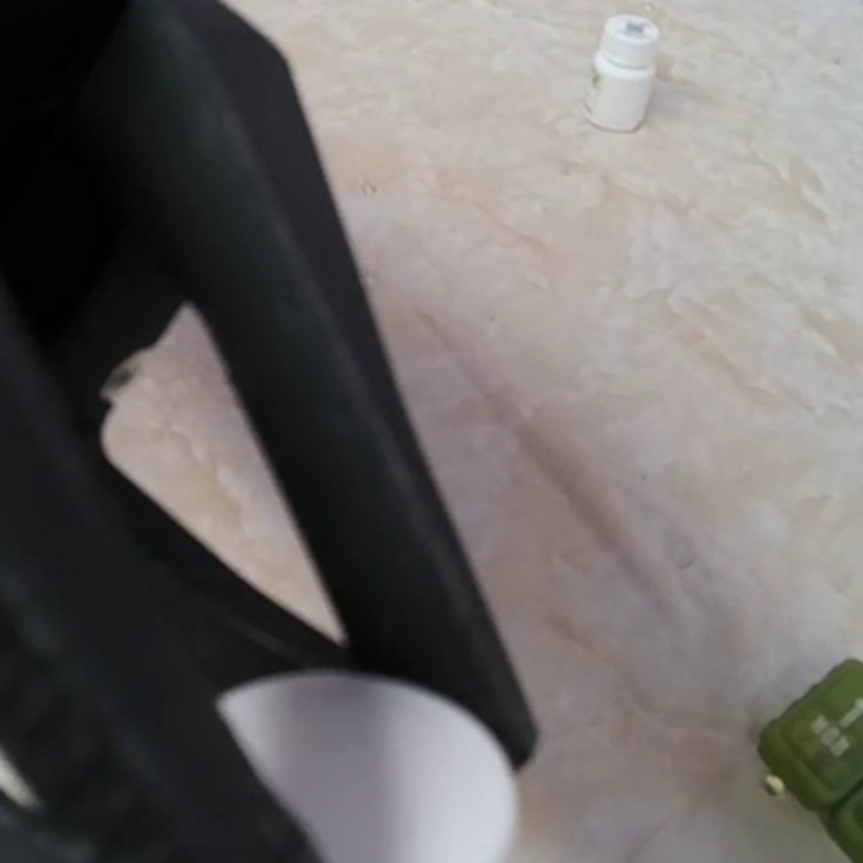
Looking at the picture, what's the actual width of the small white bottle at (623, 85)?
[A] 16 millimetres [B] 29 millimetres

B

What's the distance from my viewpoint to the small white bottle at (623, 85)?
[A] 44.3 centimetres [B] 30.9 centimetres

A

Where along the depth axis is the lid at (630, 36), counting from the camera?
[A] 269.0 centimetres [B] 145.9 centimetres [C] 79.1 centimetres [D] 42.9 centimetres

D

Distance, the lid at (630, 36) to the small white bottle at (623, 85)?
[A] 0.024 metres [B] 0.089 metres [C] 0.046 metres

A

